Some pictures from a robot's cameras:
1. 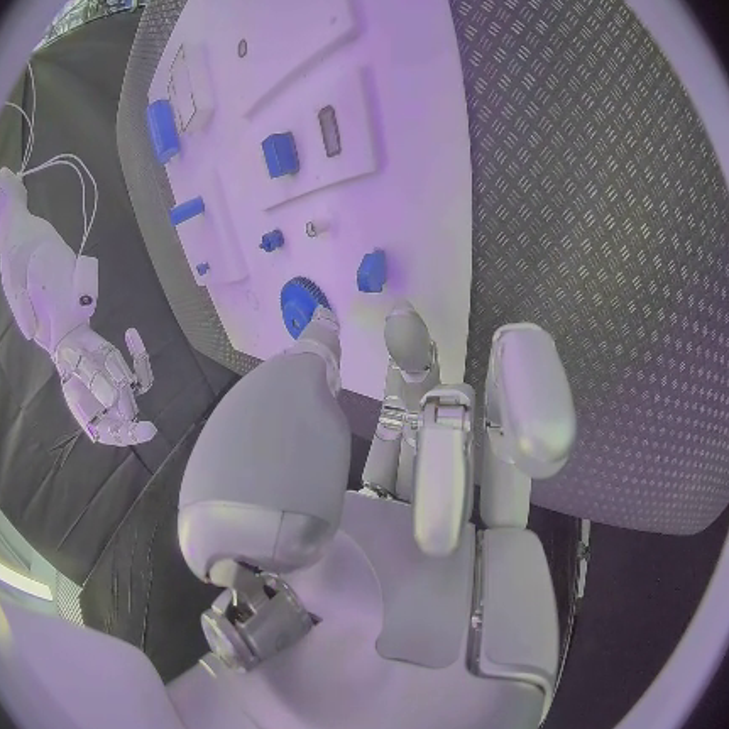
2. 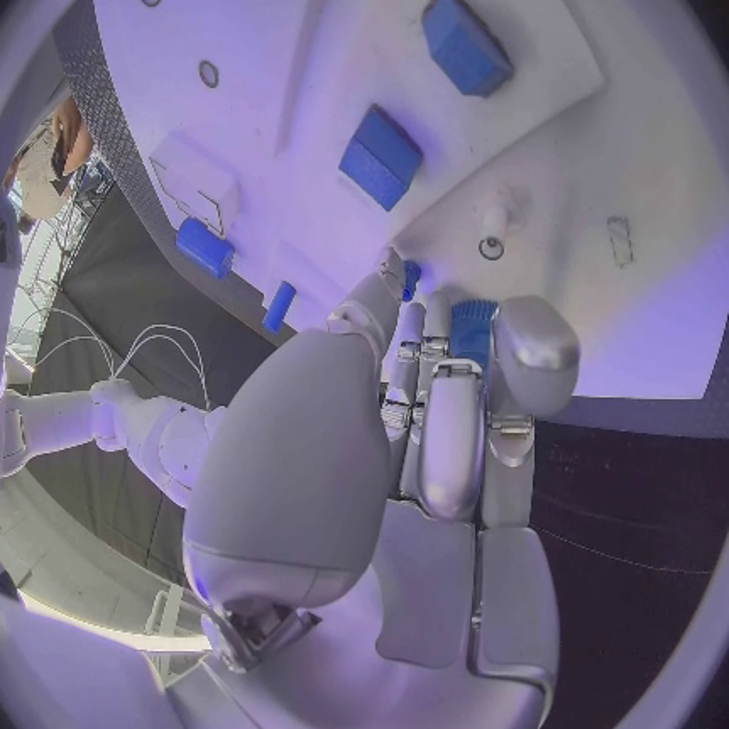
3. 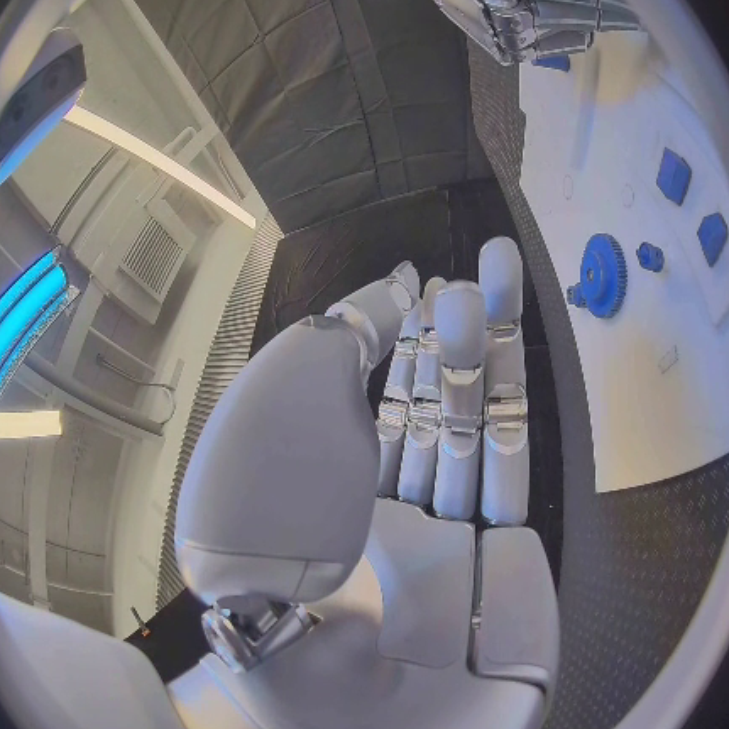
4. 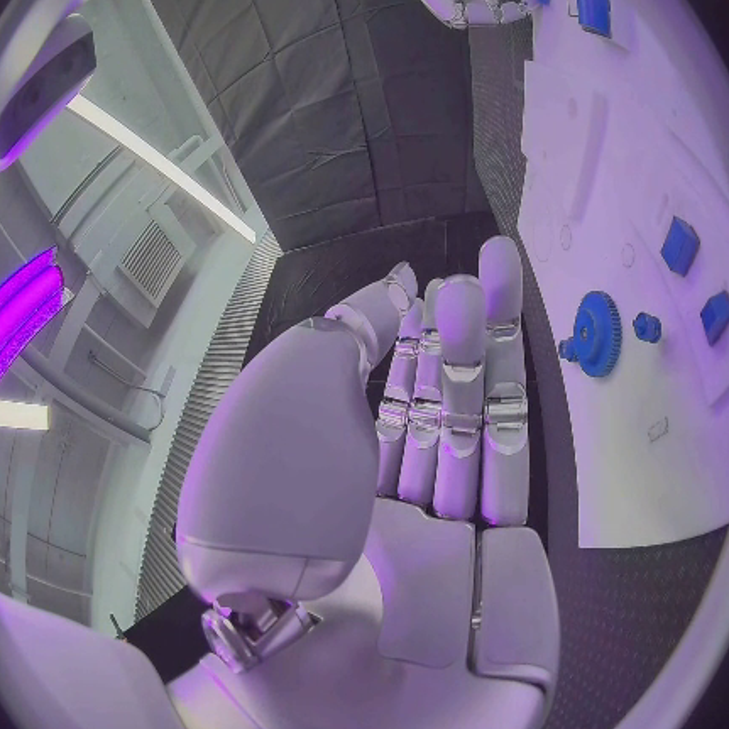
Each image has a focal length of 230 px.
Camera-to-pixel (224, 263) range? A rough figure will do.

From where the picture was taken, pixel (224, 263) is about 1.69 metres away.

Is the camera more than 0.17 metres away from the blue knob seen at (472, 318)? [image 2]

nope

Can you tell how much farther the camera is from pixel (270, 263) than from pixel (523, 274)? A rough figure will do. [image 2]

The camera's distance to pixel (270, 263) is greater than its distance to pixel (523, 274) by 0.11 metres.

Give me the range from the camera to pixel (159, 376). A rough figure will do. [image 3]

Looking through the camera, pixel (159, 376) is about 1.35 metres away.

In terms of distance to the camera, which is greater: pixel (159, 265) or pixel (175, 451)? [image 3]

Checking pixel (159, 265) against pixel (175, 451), the farther from the camera turns out to be pixel (159, 265).

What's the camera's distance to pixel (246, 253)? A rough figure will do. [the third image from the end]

Pixel (246, 253) lies at roughly 0.21 metres from the camera.

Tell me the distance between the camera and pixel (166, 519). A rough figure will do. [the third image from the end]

The depth at pixel (166, 519) is 0.82 metres.

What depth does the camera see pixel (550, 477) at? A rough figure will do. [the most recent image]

The camera is separated from pixel (550, 477) by 0.23 metres.

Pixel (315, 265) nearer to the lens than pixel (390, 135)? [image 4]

nope

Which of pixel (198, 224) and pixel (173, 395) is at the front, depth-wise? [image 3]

Comparing pixel (198, 224) and pixel (173, 395), the smaller distance from the camera belongs to pixel (173, 395).

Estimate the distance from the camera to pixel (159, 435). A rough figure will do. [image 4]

The camera sees pixel (159, 435) at a depth of 1.05 metres.

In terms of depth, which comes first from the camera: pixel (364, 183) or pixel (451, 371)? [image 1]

Of pixel (364, 183) and pixel (451, 371), the one in front from the camera's view is pixel (364, 183).

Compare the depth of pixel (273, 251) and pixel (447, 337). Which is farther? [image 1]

Depth comparison of pixel (273, 251) and pixel (447, 337): the farther is pixel (273, 251).

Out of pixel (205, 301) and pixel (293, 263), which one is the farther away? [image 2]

Comparing how far pixel (205, 301) and pixel (293, 263) are from the camera, the farther is pixel (205, 301).

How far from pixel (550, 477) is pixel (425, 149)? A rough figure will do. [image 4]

The actual distance between pixel (425, 149) and pixel (550, 477) is close to 1.18 metres.

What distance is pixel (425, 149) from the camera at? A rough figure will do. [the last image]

The image puts pixel (425, 149) at a depth of 0.91 metres.

